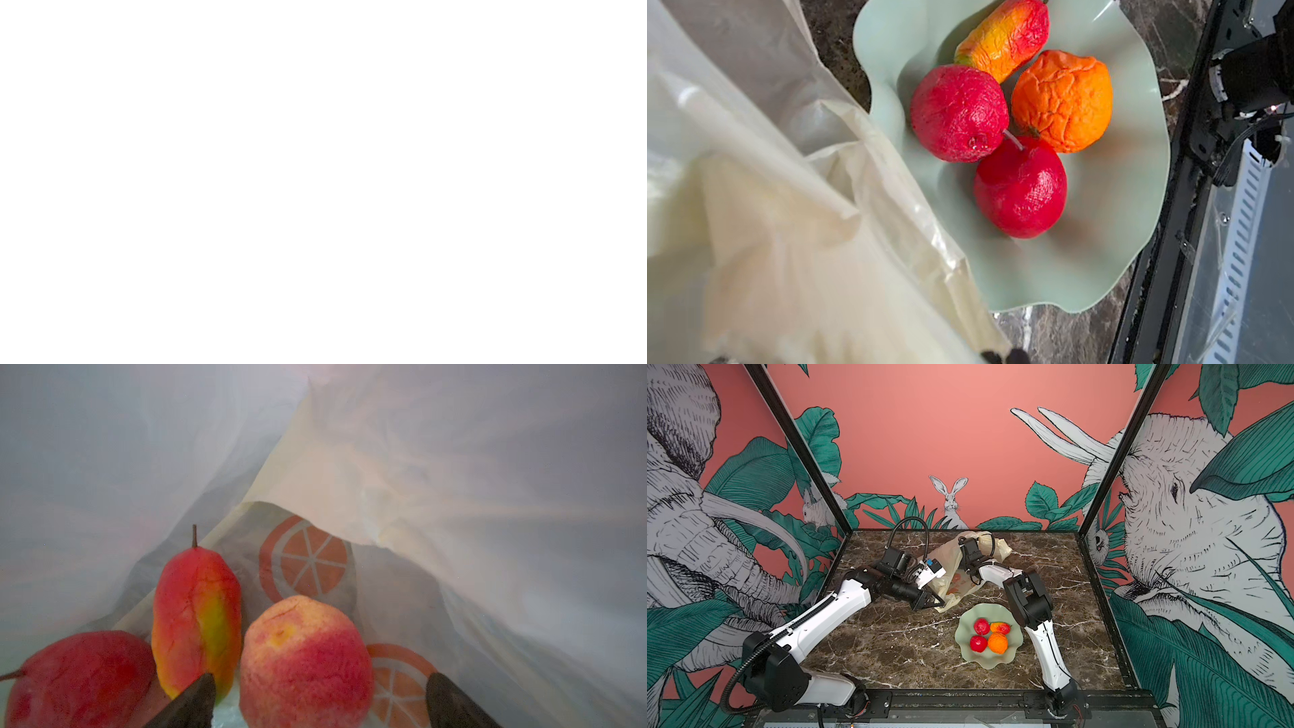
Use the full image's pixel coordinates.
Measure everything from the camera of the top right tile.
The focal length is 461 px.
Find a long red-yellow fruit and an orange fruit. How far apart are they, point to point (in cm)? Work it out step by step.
Long red-yellow fruit: pixel (1004, 37), depth ≈ 30.4 cm
Orange fruit: pixel (1063, 99), depth ≈ 29.6 cm
Gap in the image plane ≈ 5.4 cm
Depth gap = 30.4 − 29.6 = 0.8 cm
Straight-line distance = √(gap in the image plane² + depth gap²) = √(5.4² + 0.8²) = 5.5 cm
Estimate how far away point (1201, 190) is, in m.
0.433
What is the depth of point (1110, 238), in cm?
30.3
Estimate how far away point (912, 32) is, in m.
0.281
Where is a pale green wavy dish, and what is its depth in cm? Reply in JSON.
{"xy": [1114, 211], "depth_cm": 31.7}
